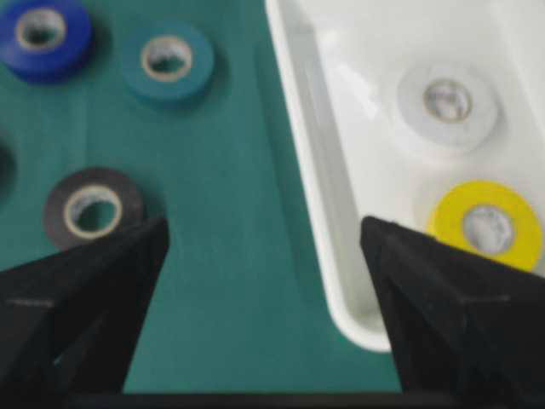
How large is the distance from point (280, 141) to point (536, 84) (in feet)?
0.68

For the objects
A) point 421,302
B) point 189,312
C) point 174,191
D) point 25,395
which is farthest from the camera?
point 174,191

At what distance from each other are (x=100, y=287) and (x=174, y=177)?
11.60 inches

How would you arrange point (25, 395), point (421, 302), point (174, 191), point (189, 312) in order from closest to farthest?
point (25, 395)
point (421, 302)
point (189, 312)
point (174, 191)

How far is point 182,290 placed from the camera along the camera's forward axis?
0.37 meters

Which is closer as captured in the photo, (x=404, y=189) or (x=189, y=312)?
(x=189, y=312)

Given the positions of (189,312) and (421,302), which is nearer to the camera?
(421,302)

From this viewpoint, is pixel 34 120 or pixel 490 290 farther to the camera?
pixel 34 120

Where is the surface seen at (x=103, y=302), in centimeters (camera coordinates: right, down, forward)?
(-3.3, 1.8, 11.0)

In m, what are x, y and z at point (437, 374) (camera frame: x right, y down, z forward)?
(0.035, 0.034, 0.116)

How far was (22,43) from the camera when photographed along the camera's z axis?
0.41m

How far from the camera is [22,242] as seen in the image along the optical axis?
0.37 metres

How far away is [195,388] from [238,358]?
0.03m

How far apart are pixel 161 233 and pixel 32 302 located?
0.195 ft

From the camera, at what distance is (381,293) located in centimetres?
13.7

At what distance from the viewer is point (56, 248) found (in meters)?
0.35

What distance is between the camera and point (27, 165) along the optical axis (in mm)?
396

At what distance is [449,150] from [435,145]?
0.01 meters

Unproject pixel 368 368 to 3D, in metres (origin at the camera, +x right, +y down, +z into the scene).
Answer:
(0.064, 0.100, 0.355)

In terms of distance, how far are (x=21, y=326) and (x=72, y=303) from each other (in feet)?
0.05

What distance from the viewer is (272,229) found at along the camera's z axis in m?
0.39

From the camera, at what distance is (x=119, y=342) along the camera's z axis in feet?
0.41

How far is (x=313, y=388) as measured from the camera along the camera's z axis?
348 mm
